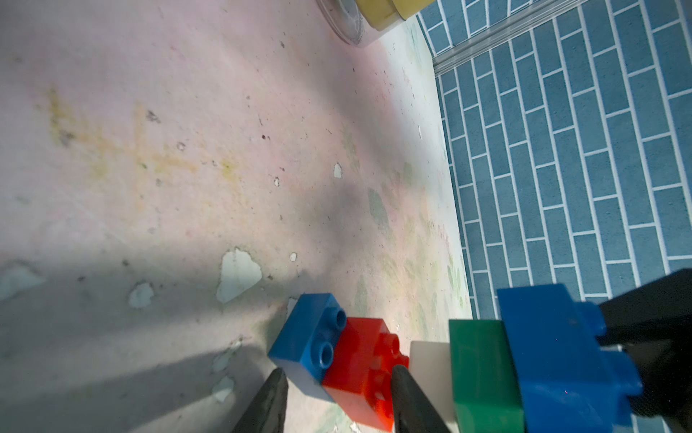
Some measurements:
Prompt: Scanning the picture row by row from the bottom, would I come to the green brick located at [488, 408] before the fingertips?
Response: yes

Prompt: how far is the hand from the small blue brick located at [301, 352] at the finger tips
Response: 16mm

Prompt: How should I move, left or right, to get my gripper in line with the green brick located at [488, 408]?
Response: right

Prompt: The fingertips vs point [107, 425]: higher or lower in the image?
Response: higher

